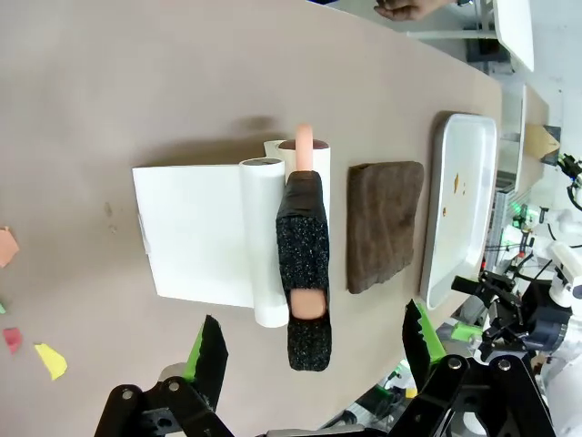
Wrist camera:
I want to know how far the point at (311,281) is from the camera. Give it in cm. Number only.

13.3

How far from the camera would you say the handle at (306,264) is? Give it in cm. Number only.

13.0

depth of the point at (279,172)
Give it in cm. Number only.

17.7

In this photo, does the point at (66,196) lie less than 10cm from the point the shot was taken from? Answer yes or no.

no

From this vantage point, how far off is the point at (565,147)? Give it in cm. Number only.

263.1

What's the camera depth reading for the point at (159,418)? Give it in cm. Number only.

8.9

depth from camera for the point at (391,56)
Give it in cm. Number only.

36.0

